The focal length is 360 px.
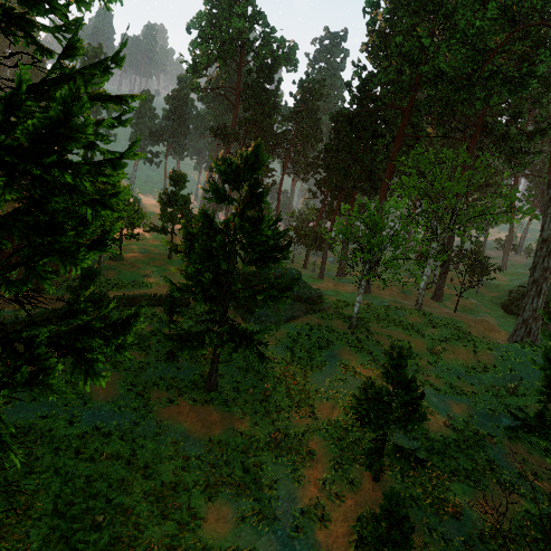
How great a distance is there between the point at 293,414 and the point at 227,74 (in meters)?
61.8

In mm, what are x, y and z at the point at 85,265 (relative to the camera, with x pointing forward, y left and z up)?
(7057, 3876, 219)

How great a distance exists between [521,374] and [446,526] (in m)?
15.9

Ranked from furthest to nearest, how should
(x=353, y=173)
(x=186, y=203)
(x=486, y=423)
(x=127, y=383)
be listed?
(x=186, y=203) → (x=353, y=173) → (x=486, y=423) → (x=127, y=383)

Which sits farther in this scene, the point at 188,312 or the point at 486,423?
the point at 188,312

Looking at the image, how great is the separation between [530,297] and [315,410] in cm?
2052

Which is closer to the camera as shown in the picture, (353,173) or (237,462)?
(237,462)

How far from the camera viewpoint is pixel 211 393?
69.1 ft

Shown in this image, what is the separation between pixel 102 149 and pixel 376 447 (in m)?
15.1

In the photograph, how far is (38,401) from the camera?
17.2 meters

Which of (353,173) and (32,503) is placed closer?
(32,503)

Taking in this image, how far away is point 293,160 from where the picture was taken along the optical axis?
61.4 m

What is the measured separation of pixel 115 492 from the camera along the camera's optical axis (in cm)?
1458

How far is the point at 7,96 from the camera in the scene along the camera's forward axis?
496 cm

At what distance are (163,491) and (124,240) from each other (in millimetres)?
45984

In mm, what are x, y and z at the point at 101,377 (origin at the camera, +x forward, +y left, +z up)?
(7717, 3794, -2179)

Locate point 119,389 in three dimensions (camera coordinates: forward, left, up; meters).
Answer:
(19.50, 8.56, -6.14)

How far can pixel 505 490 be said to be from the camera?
17474 mm

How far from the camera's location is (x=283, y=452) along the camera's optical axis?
17933 millimetres

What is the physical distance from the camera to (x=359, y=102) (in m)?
40.5

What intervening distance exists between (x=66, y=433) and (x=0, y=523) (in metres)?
4.06

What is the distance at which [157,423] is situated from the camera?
1816 centimetres

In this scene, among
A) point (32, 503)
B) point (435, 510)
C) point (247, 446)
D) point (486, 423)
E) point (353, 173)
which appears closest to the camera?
point (32, 503)
